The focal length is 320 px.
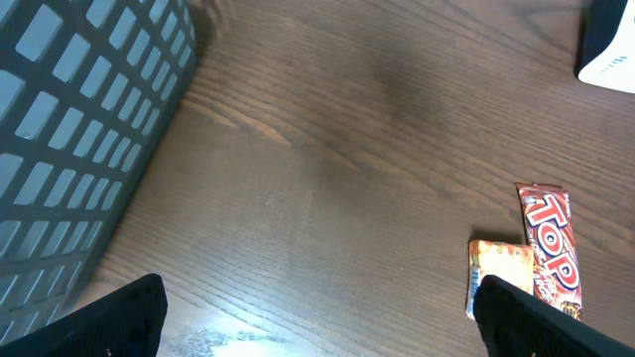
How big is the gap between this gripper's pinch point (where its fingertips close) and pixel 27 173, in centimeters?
18.7

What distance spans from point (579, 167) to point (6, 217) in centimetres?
49.3

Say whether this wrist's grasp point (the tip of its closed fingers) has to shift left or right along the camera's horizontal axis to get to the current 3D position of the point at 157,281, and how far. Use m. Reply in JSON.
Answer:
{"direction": "left", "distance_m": 0.046}

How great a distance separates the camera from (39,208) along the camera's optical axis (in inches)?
7.80

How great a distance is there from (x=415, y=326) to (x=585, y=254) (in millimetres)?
197

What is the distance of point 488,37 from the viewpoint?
0.375 meters

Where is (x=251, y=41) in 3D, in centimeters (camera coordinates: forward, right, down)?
(36.5, -7.8, -15.7)

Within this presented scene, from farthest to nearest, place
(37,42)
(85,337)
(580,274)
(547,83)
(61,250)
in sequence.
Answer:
(547,83) > (580,274) > (61,250) > (37,42) > (85,337)

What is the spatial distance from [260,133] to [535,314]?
0.308 metres

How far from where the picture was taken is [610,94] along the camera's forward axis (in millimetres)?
367

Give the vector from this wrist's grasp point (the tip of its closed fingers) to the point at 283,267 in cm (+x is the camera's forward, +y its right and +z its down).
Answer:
(22.8, -3.6, 5.5)

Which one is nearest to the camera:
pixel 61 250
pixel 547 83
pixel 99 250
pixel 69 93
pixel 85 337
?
pixel 85 337

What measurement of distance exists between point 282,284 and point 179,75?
227 millimetres

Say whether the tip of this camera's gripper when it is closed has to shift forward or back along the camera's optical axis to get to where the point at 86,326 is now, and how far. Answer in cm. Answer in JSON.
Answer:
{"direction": "back", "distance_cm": 3.1}

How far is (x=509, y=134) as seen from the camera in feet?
1.164

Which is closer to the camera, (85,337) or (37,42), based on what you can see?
(85,337)

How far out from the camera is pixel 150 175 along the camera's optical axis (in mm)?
335

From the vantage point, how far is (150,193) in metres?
0.331

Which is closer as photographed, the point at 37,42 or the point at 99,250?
the point at 37,42

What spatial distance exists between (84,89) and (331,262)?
9.68 inches

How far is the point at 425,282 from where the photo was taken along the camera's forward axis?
12.80 inches

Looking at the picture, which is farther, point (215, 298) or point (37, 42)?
point (215, 298)

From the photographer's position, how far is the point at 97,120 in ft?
0.711

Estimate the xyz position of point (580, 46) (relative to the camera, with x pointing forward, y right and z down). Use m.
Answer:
(0.376, 0.308, -0.157)

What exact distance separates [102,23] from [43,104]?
5.8cm

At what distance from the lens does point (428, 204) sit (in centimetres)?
33.8

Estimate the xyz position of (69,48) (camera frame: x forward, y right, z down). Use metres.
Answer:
(0.173, -0.136, -0.071)
